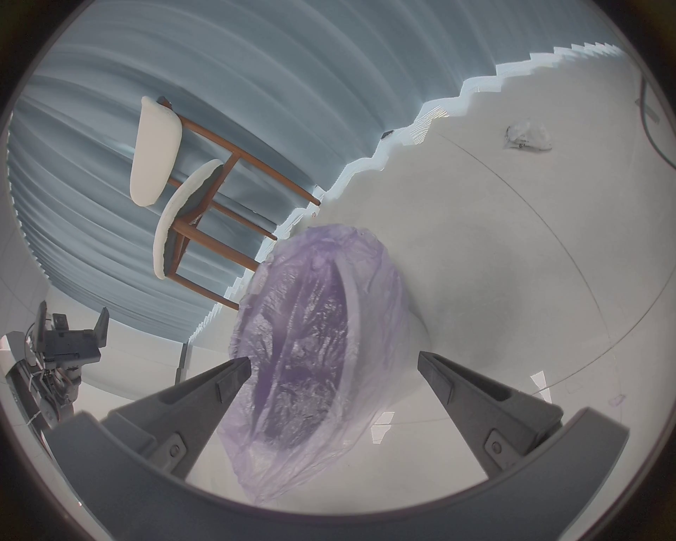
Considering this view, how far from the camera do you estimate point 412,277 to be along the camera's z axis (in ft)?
1.153

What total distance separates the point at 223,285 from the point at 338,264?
53.46 inches

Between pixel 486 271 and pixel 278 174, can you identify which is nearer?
pixel 486 271

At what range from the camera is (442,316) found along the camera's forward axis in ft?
0.928

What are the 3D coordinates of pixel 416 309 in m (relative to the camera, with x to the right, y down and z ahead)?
(0.149, 0.072, 0.322)

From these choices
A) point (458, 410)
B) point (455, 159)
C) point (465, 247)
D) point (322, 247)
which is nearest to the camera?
point (458, 410)

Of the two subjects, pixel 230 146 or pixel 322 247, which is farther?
pixel 230 146

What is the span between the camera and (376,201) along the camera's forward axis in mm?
518

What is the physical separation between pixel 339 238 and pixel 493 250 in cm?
28.5

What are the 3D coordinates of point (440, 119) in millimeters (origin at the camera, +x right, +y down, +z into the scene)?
(349, -509, 451)

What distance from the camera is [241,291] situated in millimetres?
1091

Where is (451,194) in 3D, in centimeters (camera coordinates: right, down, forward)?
(25.6, -17.0, 35.0)

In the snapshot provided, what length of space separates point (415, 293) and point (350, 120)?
21.87 inches

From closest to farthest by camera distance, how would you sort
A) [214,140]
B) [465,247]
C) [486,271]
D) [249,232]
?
[486,271] → [465,247] → [214,140] → [249,232]

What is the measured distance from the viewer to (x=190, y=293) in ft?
4.109

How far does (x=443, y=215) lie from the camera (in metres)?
0.348

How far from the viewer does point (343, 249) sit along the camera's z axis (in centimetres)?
14.6

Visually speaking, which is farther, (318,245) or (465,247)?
(465,247)

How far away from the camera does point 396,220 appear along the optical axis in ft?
1.434

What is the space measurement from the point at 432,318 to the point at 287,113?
2.437 feet

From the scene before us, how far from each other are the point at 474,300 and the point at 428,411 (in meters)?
0.196

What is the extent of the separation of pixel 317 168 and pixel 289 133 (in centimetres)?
16.4

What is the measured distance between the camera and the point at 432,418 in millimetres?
221
